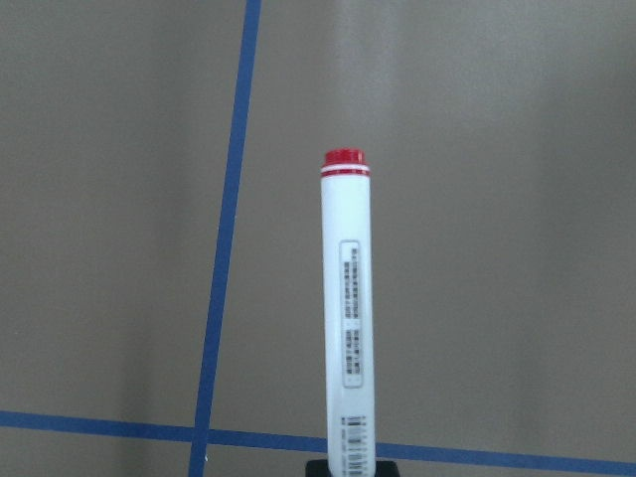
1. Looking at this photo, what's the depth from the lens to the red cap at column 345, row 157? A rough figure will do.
14 centimetres.
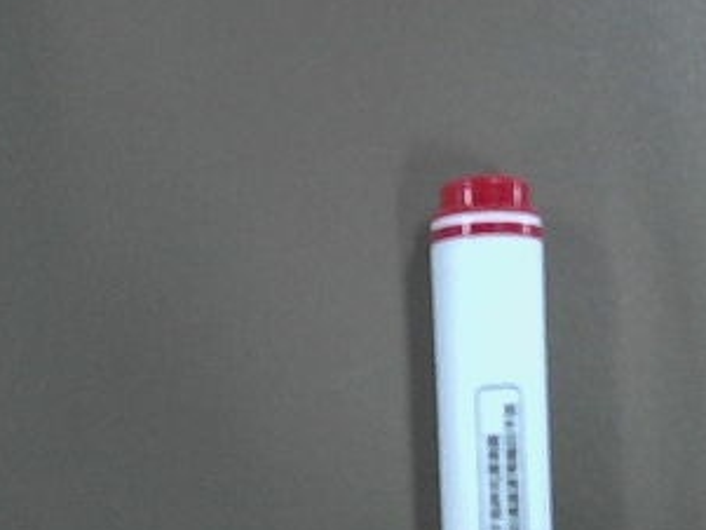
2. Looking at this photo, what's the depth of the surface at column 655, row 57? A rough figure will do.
16 centimetres.
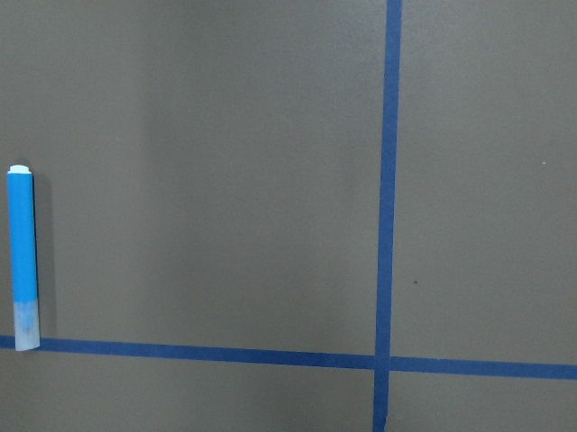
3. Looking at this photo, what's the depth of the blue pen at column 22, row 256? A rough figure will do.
30 centimetres.
